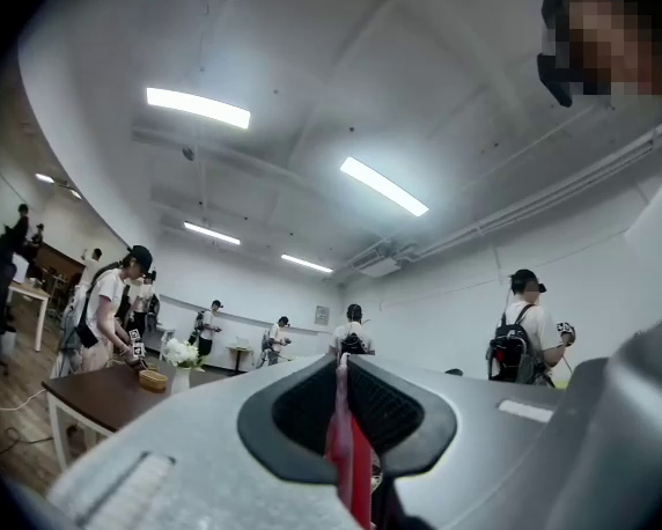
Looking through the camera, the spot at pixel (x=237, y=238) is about 353 cm away.
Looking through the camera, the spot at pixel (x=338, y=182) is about 291 cm away.
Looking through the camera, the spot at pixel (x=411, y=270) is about 375 cm away.
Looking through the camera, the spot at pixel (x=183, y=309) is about 385 cm away.
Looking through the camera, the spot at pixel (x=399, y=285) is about 395 cm away.
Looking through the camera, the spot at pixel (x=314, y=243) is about 457 cm away.
